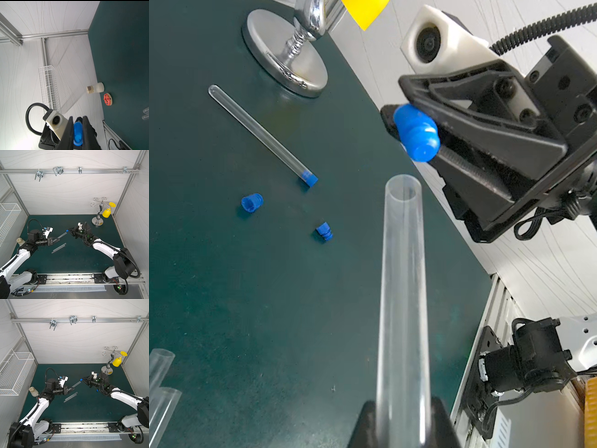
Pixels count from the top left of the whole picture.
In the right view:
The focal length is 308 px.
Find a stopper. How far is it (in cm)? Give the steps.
Position in the image: (416, 133)
Edges: (401, 106), (433, 157)
Span in pixels = sqrt((433 - 401)^2 + (157 - 106)^2) = 60 px
True span: about 2.6 cm
Distance from the camera = focal length * true span / span in pixels = 308 * 2.6 / 60 = 13.3 cm
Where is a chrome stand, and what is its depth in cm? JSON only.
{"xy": [286, 53], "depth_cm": 50.4}
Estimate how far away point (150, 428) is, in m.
0.210
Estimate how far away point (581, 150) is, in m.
0.152
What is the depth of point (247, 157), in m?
0.379
